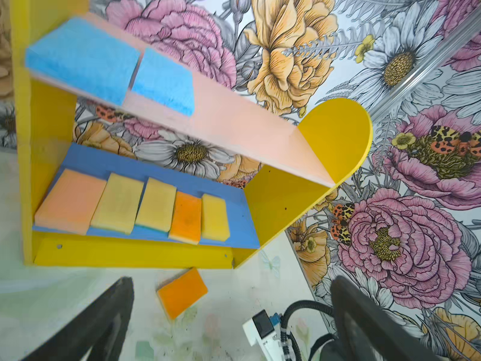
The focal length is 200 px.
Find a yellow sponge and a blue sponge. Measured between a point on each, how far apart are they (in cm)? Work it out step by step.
Yellow sponge: at (215, 231), depth ≈ 49.0 cm
Blue sponge: at (79, 55), depth ≈ 20.0 cm
Difference across the image ≈ 26.1 cm
Depth difference = 49.0 - 20.0 = 29.0 cm
Distance = √(difference across the image² + depth difference²) = √(26.1² + 29.0²) = 39.0 cm
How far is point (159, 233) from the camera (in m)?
0.43
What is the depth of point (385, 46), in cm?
61.5
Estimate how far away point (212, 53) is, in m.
0.51
